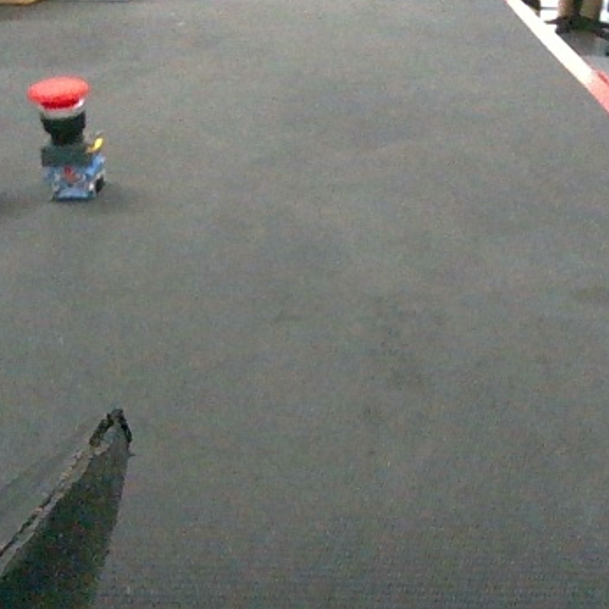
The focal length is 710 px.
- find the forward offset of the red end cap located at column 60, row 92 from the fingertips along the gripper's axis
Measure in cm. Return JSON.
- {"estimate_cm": 38.5}
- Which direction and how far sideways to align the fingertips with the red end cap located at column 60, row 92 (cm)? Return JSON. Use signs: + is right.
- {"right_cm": -20.4}
